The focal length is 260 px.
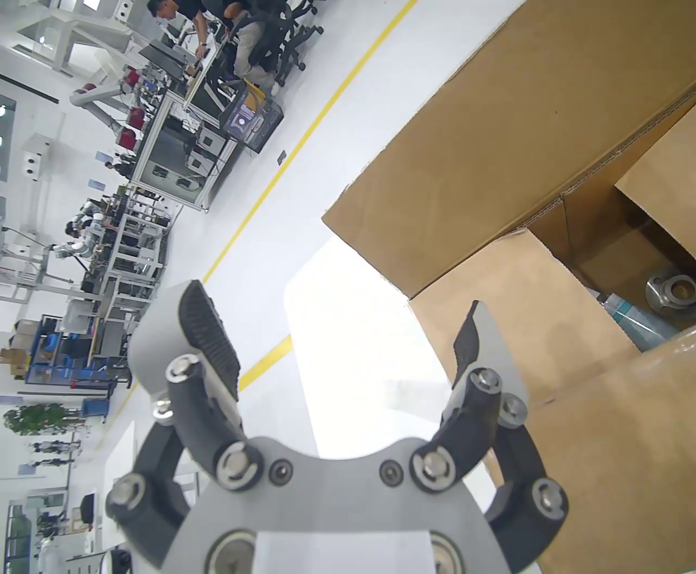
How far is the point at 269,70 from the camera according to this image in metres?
2.554

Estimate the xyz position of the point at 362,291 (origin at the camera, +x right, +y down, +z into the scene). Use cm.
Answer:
(4.8, 0.5, 51.6)

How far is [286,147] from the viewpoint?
7.354ft

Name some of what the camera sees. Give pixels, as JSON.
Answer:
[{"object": "grey tube", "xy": [631, 323]}]

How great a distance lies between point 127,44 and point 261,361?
5.523 m

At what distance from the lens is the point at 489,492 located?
30.6 centimetres

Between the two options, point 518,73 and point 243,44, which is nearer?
point 518,73

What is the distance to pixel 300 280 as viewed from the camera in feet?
2.171

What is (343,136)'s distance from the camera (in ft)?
5.622

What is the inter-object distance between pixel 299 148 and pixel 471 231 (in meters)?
2.215

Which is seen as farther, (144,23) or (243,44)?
(144,23)

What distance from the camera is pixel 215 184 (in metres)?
3.356

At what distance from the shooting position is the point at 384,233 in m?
0.226

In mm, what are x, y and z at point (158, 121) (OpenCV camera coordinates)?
(-1858, -1726, 2542)

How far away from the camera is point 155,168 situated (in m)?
2.916

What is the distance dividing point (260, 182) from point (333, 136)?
95.4 centimetres

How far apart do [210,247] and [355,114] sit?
2.183 metres

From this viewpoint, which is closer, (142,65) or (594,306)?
(594,306)
